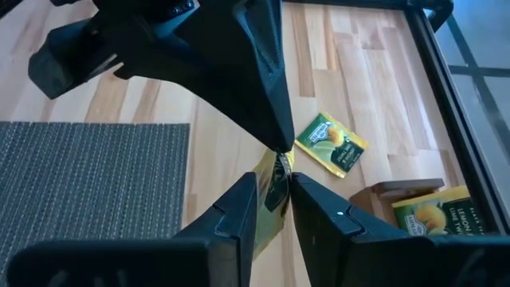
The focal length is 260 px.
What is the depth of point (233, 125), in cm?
34.2
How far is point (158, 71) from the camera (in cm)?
10.6
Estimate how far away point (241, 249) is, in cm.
6.2
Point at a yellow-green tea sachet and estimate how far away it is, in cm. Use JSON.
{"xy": [328, 142], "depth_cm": 33.6}
